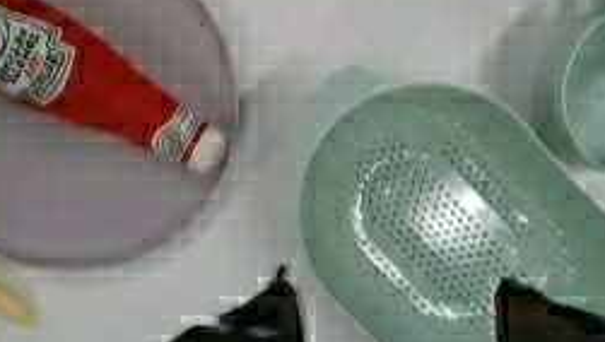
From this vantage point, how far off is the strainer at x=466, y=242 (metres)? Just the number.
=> 0.564
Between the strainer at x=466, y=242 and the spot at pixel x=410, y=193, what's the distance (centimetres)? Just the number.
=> 5.5
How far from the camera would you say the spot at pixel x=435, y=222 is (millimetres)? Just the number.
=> 565
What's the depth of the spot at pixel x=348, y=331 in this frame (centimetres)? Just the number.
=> 58.9
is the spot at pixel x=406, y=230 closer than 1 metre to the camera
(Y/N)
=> Y
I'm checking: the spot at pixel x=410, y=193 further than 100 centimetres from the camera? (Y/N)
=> N
